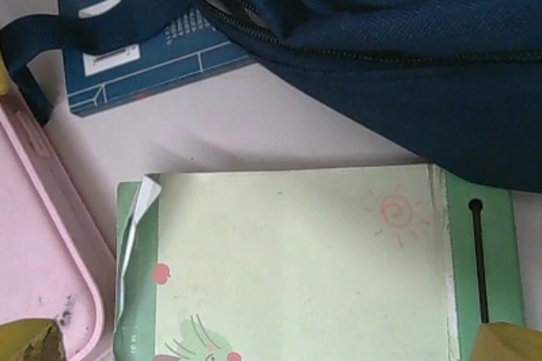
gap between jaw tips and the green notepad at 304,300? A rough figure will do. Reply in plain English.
Measured at the fingertips, my distance to the green notepad at 304,300 is 10 cm.

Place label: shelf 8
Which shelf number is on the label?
The label says shelf 8.

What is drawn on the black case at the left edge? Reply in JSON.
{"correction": "The case at the left edge is pink, not black, and no drawing is visible on it."}

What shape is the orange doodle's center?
A spiral

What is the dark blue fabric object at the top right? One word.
Bag

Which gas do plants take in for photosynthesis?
Carbon dioxide

